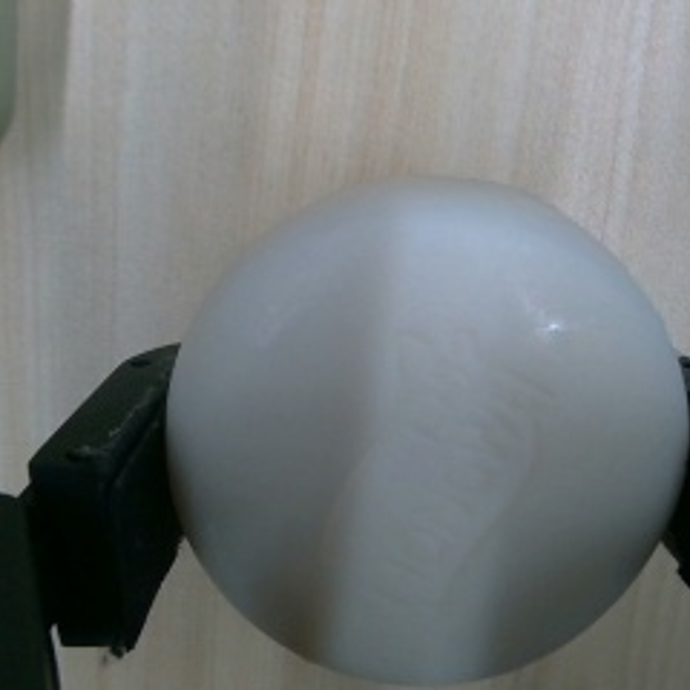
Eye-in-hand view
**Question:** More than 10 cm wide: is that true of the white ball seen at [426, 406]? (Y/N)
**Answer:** N

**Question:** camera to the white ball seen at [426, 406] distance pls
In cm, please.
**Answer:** From the lens, the white ball seen at [426, 406] is about 6.8 cm away.

